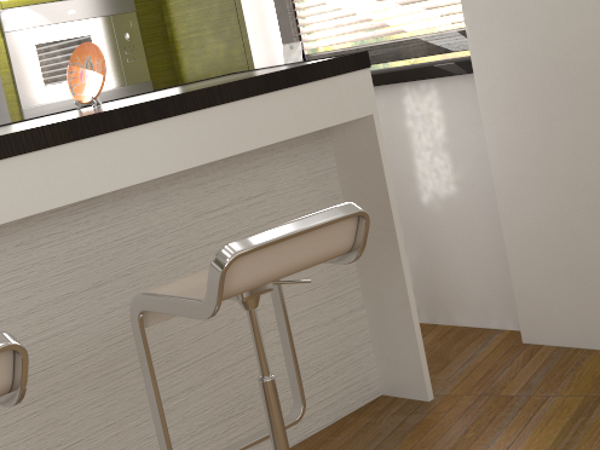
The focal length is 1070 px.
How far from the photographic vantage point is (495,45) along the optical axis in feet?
11.6

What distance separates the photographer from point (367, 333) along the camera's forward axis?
356 centimetres

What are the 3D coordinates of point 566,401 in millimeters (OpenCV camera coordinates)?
(798, 526, 3218)

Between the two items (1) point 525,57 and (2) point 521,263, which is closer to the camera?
(1) point 525,57

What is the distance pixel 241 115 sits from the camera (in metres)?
2.93

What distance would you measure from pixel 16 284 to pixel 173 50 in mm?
2461

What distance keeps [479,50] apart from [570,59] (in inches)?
14.0

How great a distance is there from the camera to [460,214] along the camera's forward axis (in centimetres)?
400

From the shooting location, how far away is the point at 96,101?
3163 mm

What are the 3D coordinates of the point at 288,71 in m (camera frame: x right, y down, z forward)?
(-0.03, -0.44, 3.04)

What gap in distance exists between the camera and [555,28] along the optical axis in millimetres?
3355

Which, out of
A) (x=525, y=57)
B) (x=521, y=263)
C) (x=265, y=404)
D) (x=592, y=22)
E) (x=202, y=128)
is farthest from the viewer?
(x=521, y=263)

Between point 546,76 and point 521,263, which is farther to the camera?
point 521,263

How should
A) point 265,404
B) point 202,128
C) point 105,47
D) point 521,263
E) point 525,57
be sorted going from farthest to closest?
1. point 105,47
2. point 521,263
3. point 525,57
4. point 202,128
5. point 265,404

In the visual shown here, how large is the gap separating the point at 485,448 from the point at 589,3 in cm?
138

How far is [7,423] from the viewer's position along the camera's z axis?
2699 mm

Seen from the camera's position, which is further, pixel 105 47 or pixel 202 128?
pixel 105 47

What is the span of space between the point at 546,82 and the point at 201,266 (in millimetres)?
1273

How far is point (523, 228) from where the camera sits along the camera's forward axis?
12.0ft

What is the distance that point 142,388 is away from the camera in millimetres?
2962

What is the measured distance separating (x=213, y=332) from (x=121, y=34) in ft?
6.91

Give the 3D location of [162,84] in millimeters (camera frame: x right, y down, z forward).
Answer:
(-634, -653, 4960)

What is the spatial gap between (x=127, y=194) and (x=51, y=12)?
1.91 metres
